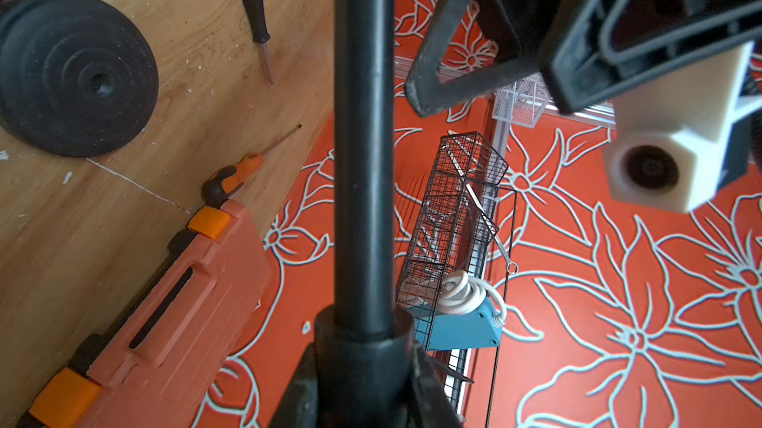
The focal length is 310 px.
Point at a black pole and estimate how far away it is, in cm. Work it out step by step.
Location: (356, 227)
Edge pixels: (335, 124), (393, 124)
Apparent size = 393 − 335 = 58 px
Physical size ≈ 1.5 cm
Depth = focal length × physical size / apparent size = 310 × 1.5 / 58 = 8.0 cm
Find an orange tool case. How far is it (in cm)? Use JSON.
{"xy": [111, 412], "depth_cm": 28.4}
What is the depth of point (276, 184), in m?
0.587
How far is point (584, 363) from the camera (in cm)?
50.1
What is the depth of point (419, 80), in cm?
12.4
